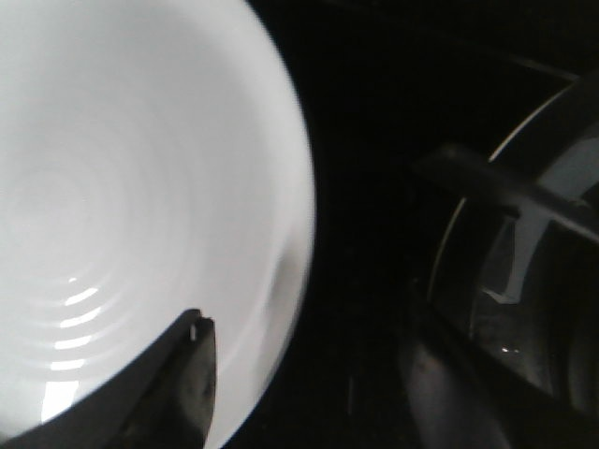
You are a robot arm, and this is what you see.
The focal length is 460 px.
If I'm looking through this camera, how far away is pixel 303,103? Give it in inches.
5.9 inches.
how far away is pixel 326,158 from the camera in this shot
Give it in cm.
14.9 centimeters.
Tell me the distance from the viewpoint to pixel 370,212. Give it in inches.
5.8 inches.
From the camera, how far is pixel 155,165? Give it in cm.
15.3 centimeters.
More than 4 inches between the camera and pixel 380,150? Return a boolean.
True
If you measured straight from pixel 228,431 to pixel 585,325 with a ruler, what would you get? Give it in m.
0.101 meters.
